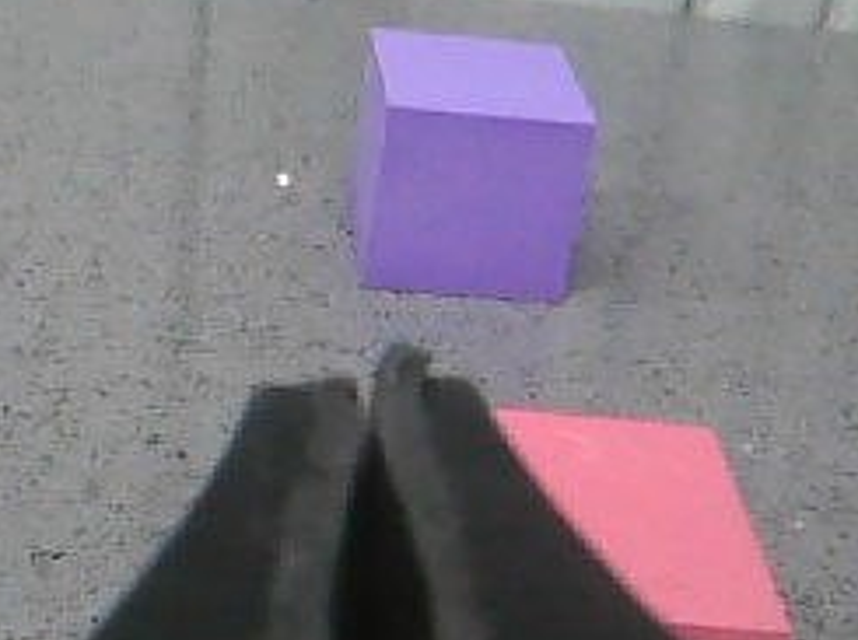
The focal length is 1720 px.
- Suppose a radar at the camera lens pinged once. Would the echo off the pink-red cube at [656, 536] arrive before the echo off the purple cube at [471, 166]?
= yes
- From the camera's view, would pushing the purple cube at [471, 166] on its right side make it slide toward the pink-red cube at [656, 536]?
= no
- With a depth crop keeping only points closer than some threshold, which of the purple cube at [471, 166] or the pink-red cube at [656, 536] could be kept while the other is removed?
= the pink-red cube
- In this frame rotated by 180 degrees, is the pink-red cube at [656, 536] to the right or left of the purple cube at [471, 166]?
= left
